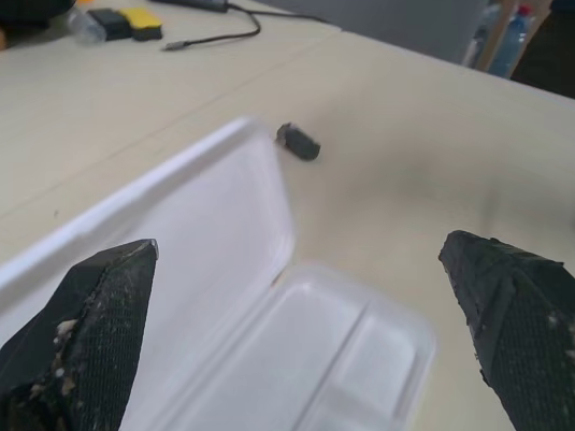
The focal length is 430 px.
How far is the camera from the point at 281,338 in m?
0.23

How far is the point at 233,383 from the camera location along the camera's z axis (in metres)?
0.21

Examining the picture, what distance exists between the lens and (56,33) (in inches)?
21.04

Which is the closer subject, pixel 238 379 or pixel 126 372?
pixel 126 372

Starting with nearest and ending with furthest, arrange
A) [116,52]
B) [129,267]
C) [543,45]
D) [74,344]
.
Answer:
[74,344] → [129,267] → [116,52] → [543,45]

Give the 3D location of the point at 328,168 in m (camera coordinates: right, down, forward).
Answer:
(0.034, -0.040, 0.363)

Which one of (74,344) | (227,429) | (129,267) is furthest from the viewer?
(227,429)

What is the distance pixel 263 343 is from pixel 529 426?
0.17 meters

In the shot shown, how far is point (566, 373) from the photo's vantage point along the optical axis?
6.5 cm

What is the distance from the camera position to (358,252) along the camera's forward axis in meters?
0.29

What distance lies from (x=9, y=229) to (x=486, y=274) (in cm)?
29.1

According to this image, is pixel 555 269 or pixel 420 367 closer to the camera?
pixel 555 269

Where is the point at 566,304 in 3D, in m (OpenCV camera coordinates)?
(0.044, 0.014, 0.069)

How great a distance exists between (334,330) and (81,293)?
187 millimetres

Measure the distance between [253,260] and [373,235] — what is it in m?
0.09

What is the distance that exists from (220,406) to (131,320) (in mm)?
134

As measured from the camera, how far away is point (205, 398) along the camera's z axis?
0.20m

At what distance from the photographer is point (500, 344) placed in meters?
0.08

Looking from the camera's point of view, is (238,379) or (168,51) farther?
(168,51)

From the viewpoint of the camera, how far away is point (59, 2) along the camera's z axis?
19.05 inches

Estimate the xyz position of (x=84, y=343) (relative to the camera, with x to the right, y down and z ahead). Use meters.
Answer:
(-0.030, 0.019, 0.062)

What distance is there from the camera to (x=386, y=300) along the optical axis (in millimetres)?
260

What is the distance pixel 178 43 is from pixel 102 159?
264 mm
